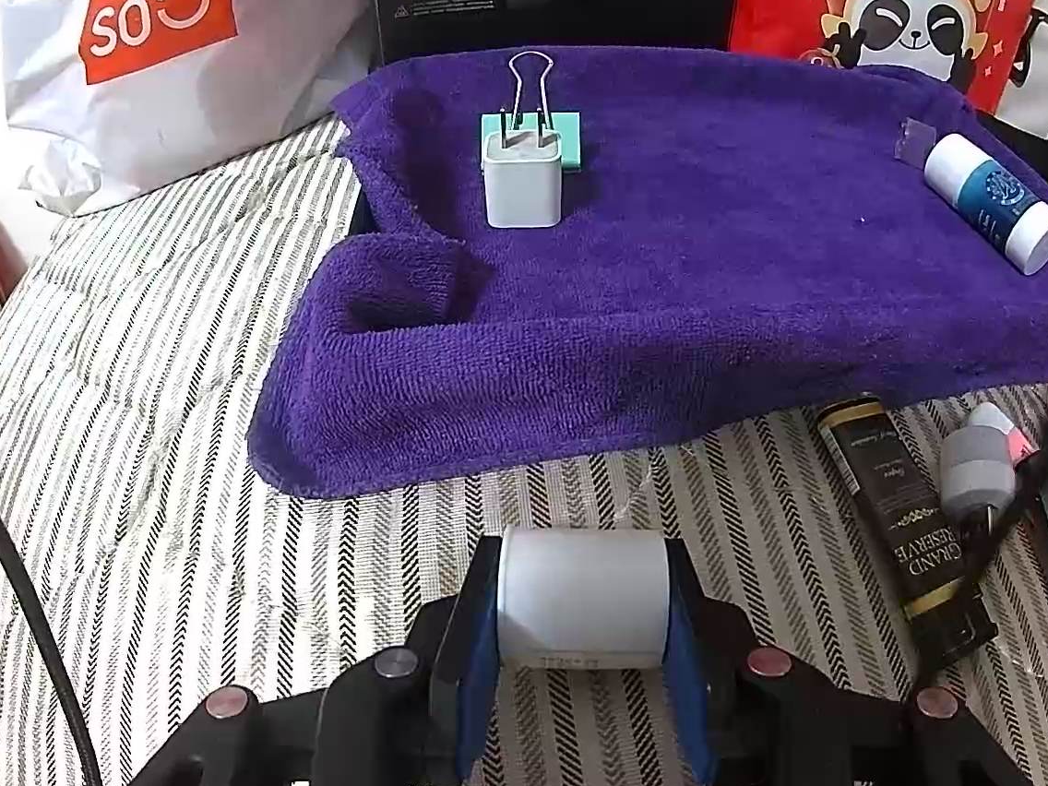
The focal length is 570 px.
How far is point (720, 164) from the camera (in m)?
0.230
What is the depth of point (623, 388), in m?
0.129
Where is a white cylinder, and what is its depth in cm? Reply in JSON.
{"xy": [580, 598], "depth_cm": 9.4}
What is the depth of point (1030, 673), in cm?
10.3
